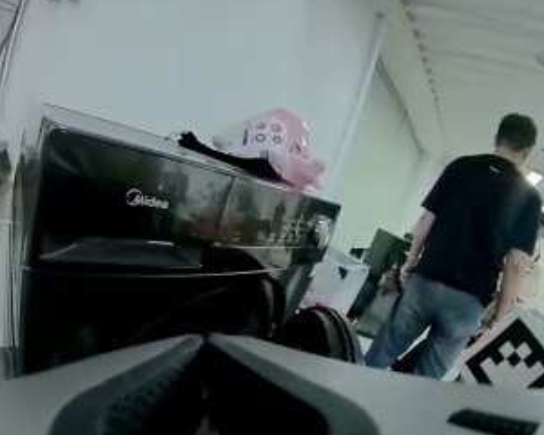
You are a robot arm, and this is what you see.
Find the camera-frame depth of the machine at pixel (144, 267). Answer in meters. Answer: 0.275
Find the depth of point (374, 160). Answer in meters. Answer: 3.112
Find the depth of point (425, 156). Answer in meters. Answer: 4.982
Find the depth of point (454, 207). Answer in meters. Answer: 1.293
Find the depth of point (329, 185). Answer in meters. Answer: 2.183
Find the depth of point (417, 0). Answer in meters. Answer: 1.831
